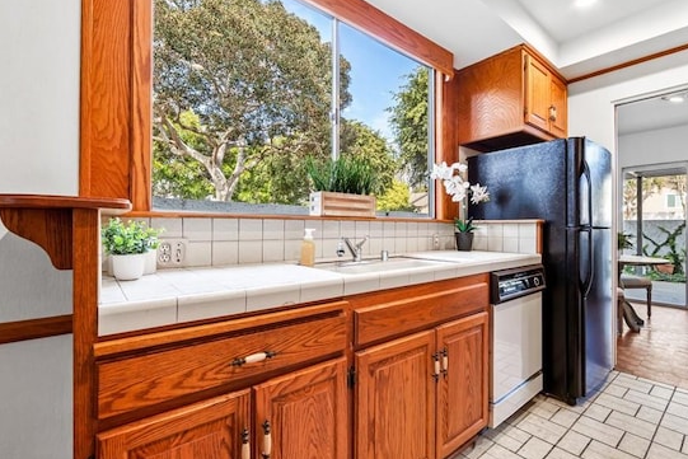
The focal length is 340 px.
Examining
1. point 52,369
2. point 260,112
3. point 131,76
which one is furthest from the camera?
point 260,112

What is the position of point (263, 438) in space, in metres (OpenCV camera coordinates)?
(-0.21, 0.56, 0.95)

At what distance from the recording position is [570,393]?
204cm

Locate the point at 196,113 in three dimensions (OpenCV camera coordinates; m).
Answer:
(-0.67, -0.53, 1.61)

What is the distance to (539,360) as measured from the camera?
210cm

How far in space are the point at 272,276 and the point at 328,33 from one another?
5.06 ft

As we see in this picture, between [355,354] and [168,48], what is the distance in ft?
4.85

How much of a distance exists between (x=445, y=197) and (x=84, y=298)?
227cm

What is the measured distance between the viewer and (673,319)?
376 centimetres

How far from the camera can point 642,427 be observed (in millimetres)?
1798

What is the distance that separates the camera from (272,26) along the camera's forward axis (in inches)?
71.9

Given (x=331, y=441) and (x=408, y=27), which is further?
(x=408, y=27)

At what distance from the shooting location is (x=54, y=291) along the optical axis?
3.57 ft

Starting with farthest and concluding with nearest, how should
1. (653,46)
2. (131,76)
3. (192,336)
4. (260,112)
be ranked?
(653,46) > (260,112) > (131,76) > (192,336)

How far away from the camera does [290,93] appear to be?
188 centimetres

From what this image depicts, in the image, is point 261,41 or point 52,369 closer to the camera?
point 52,369

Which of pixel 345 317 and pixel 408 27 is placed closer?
pixel 345 317

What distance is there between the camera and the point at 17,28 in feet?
3.48

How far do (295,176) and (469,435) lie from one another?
1.57m

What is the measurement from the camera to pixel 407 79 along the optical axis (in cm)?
247

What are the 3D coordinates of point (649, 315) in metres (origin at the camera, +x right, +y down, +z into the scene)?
(3.55, 1.00, 3.75)

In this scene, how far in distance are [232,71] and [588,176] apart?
2.15 meters

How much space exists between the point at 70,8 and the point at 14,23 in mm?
184
